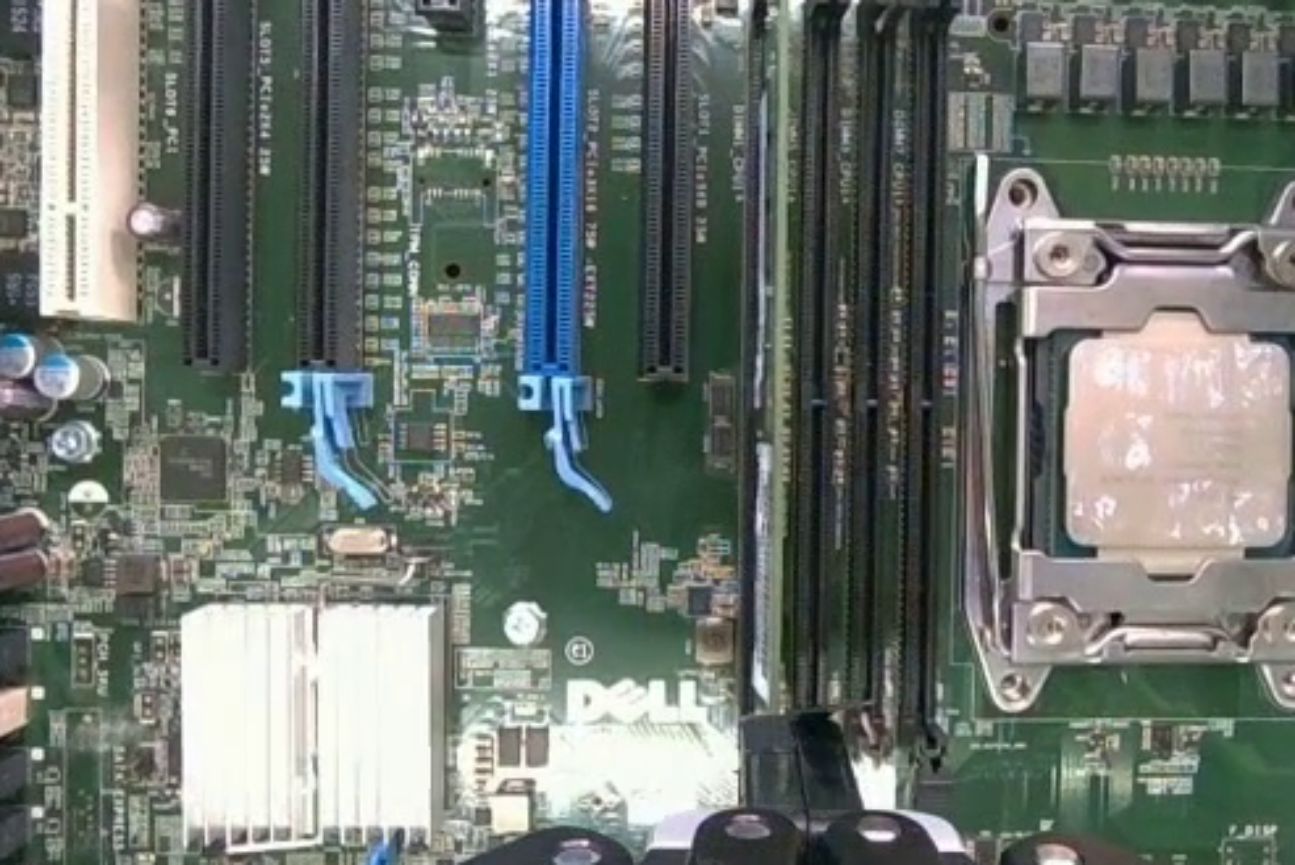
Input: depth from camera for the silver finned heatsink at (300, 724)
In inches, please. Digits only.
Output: 7.2
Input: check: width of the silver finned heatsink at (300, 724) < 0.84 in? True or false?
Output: false
